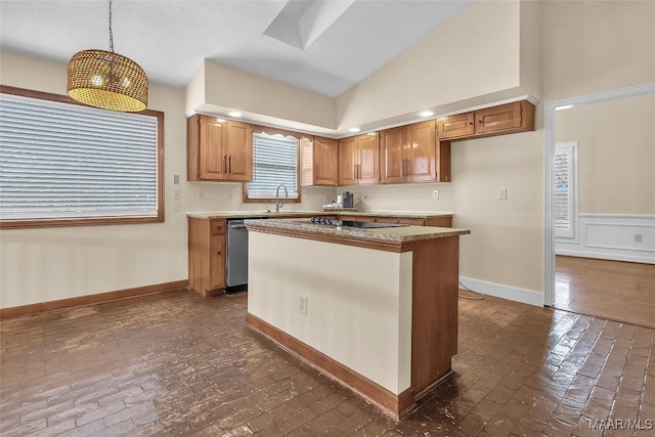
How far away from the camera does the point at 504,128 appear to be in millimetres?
3498

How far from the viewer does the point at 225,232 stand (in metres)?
3.91

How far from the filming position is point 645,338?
2.67 meters

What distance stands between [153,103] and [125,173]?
90cm

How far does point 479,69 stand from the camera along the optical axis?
3.33 metres

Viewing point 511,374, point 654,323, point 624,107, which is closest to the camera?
point 511,374

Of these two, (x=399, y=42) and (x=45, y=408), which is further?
(x=399, y=42)

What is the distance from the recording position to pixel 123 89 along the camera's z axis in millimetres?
2025

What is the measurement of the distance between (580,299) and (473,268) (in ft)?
3.73

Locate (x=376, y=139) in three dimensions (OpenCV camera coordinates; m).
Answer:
(0.72, -1.17, 4.87)

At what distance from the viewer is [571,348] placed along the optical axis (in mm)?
2494

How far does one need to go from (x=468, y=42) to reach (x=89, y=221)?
4417 mm

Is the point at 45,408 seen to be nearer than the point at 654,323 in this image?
Yes

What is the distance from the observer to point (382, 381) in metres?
1.79

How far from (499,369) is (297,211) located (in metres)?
3.57

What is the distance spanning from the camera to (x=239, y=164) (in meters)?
4.34

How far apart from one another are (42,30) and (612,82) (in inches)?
205

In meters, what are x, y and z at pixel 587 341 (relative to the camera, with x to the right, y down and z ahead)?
(2.07, 0.98, 2.62)

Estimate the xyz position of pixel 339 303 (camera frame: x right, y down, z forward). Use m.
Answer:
(0.07, 0.53, 2.04)

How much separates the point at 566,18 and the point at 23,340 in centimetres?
579

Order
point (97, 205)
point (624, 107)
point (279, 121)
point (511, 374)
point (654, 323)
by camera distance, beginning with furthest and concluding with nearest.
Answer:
point (624, 107)
point (279, 121)
point (97, 205)
point (654, 323)
point (511, 374)

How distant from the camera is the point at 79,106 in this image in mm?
3506
